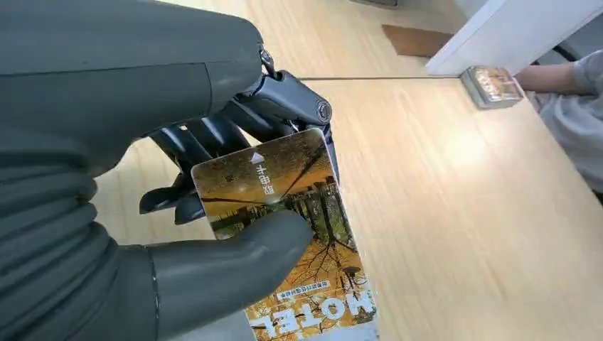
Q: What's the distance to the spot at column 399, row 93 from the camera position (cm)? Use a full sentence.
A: The spot at column 399, row 93 has a depth from the camera of 32.3 cm.
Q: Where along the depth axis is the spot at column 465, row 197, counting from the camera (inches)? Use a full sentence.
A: Relative to the camera, the spot at column 465, row 197 sits at a depth of 11.6 in.
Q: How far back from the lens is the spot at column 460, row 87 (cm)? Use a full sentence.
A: The distance from the camera to the spot at column 460, row 87 is 37.9 cm.
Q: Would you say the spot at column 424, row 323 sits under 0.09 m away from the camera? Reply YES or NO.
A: NO
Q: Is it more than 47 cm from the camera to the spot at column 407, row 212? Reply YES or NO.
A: NO
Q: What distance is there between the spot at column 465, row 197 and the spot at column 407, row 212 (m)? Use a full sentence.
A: The distance of the spot at column 465, row 197 from the spot at column 407, row 212 is about 0.079 m.
